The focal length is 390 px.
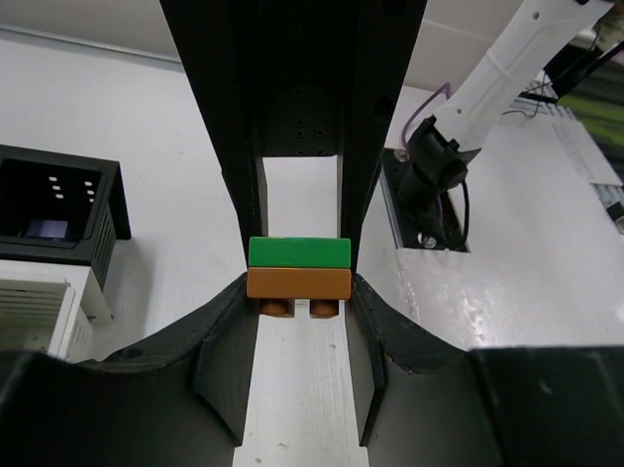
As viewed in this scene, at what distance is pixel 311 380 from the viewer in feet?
1.404

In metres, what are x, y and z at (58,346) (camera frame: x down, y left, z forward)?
(0.077, 0.171, 0.260)

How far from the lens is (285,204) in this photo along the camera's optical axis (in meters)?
0.554

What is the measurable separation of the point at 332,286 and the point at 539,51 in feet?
1.366

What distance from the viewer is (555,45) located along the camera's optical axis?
1.285 ft

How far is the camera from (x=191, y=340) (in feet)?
0.274

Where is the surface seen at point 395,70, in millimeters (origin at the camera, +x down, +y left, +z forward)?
(-55, -28, 131)

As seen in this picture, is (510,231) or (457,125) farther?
(510,231)

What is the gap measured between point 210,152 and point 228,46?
0.461 m

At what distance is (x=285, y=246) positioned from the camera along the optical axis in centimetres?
12.1

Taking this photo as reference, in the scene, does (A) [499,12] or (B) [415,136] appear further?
(A) [499,12]

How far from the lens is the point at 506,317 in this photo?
1.810 feet

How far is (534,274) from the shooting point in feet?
2.017

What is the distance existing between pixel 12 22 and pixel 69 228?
1.525 feet

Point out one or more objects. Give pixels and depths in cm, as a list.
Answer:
- black bin [55,208]: 39.6 cm
- white bin [36,304]: 31.5 cm

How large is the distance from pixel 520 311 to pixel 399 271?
0.196m

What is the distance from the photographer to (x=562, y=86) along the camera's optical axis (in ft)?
4.374

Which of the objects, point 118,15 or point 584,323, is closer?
point 584,323
